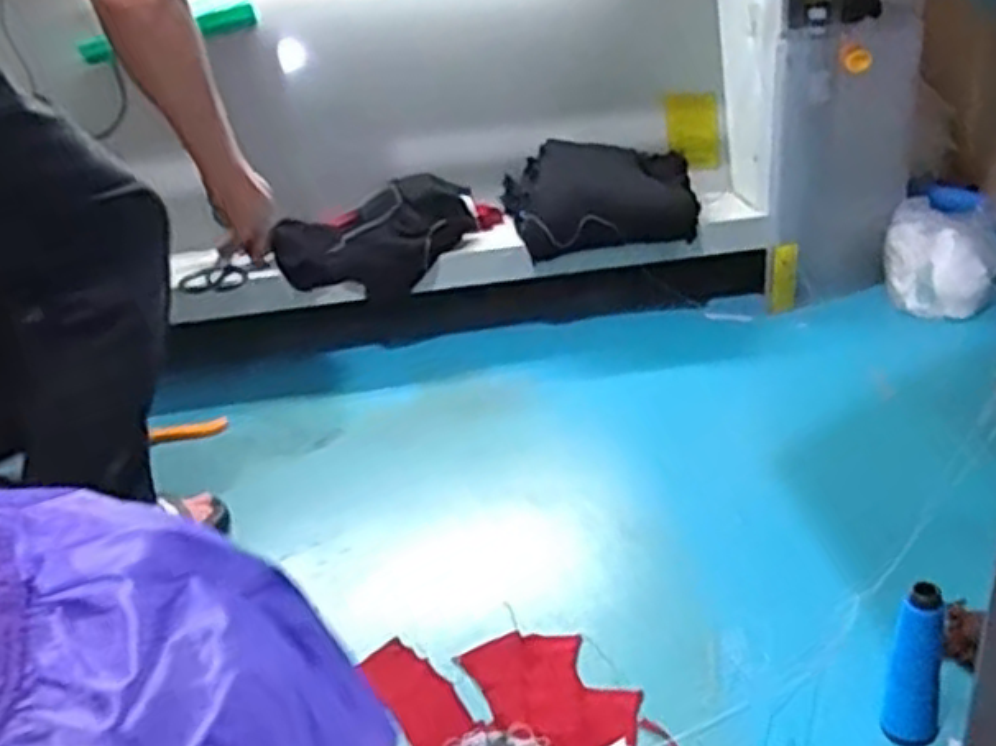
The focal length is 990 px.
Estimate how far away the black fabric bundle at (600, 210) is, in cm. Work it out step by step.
Edges: (503, 208), (690, 183)
True size ≈ 35.7 cm
Size in pixels = √((690 − 503)² + (208 − 183)²) = 189 px
Depth = focal length × true size / size in pixels = 990 × 35.7 / 189 = 187.0 cm
